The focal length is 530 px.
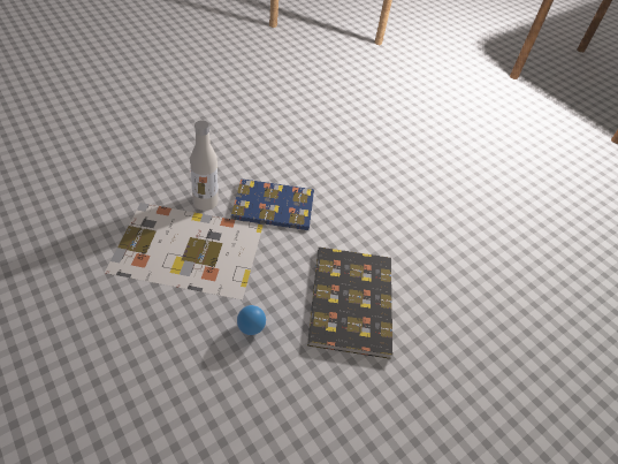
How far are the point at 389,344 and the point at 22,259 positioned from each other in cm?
77.7

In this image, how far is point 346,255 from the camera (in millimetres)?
1169

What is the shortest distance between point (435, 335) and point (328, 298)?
0.738ft

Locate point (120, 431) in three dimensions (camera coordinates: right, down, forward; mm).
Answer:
(-318, 334, 888)

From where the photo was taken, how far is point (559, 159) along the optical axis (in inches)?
59.12

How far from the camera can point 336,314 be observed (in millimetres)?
1066

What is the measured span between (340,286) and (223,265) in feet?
0.830

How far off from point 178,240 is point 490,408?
0.711 m

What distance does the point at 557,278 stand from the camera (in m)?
1.216

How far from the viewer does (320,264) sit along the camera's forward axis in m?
1.144

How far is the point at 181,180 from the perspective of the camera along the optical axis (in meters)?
1.288

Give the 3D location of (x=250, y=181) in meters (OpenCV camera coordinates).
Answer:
(-0.146, -0.126, 1.293)

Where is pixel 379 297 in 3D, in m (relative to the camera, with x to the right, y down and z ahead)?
(0.144, 0.135, 1.105)

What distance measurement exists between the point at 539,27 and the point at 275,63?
821 millimetres

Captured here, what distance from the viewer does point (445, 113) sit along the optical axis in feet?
5.226

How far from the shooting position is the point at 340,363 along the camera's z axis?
3.336 feet

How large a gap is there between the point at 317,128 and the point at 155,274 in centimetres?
64.2

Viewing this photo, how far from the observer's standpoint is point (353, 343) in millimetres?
1028
